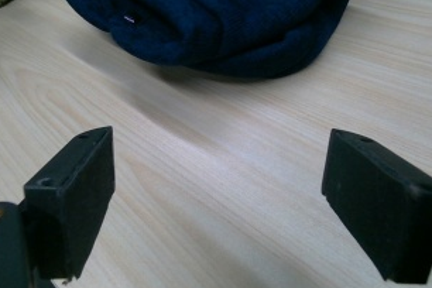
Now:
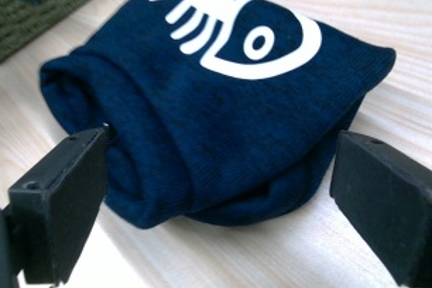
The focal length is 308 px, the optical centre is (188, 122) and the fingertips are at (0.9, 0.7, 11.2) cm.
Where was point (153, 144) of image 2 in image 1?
out of view
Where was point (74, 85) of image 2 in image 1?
out of view
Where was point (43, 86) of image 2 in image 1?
out of view
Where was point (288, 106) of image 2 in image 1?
out of view
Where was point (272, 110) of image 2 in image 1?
out of view
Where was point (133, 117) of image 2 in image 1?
out of view
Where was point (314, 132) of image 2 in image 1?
out of view
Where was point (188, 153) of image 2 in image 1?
[216, 2]
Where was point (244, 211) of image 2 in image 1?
[264, 52]
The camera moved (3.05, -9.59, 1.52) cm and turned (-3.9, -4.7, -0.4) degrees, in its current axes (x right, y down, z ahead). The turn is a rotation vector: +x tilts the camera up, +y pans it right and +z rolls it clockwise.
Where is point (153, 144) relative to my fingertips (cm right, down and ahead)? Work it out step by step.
Same point in image 1: out of view, so can't triangulate
Depth ~ 16.0 cm
Right of the camera = (x - centre x) * depth / focal length = (153 - 188) * 16.0 / 308 = -1.8 cm
Down from the camera = (y - centre y) * depth / focal length = (144 - 122) * 16.0 / 308 = 1.1 cm
From the fingertips = (right, down, depth) - fingertips = (-1.8, 1.1, 16.0) - (0.9, 0.7, 11.2) = (-2.7, 0.4, 4.8) cm
Is that point where the fingertips would close? no
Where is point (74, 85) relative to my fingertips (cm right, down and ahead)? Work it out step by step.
Same point in image 1: out of view, so can't triangulate
Depth ~ 22.0 cm
Right of the camera = (x - centre x) * depth / focal length = (74 - 188) * 22.0 / 308 = -8.1 cm
Down from the camera = (y - centre y) * depth / focal length = (85 - 122) * 22.0 / 308 = -2.6 cm
From the fingertips = (right, down, depth) - fingertips = (-8.1, -2.6, 22.0) - (0.9, 0.7, 11.2) = (-9.0, -3.3, 10.8) cm
Is that point where the fingertips would close? no
